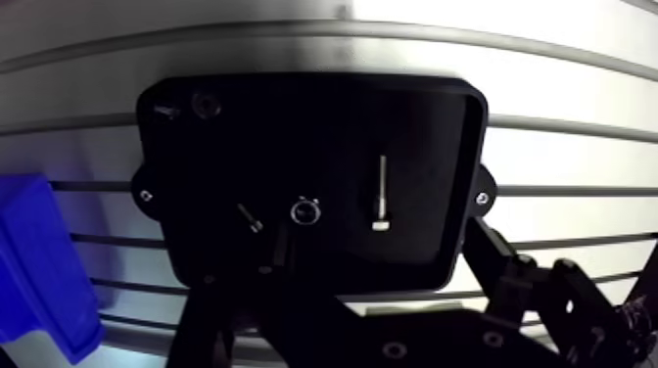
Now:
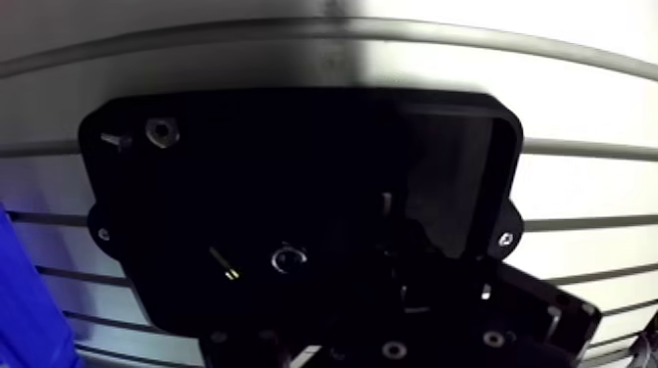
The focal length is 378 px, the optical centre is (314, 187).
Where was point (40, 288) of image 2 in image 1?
[72, 252]
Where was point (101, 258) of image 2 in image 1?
[136, 222]
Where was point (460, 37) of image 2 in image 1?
[439, 35]
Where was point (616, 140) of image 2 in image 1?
[574, 118]
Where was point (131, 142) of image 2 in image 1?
[179, 113]
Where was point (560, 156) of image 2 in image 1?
[525, 130]
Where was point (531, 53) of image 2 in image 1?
[495, 47]
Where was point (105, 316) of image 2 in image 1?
[132, 280]
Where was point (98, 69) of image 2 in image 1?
[153, 54]
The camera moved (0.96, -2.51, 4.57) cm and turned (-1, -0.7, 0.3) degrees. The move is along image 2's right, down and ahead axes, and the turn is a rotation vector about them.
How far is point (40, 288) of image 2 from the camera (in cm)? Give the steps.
Match in image 1: (72, 252)
Lens distortion: too large to triangulate
Estimated depth ≈ 22.6 cm
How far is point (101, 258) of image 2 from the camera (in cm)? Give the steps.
Match in image 1: (136, 222)
Lens distortion: too large to triangulate
Estimated depth ≈ 21.3 cm
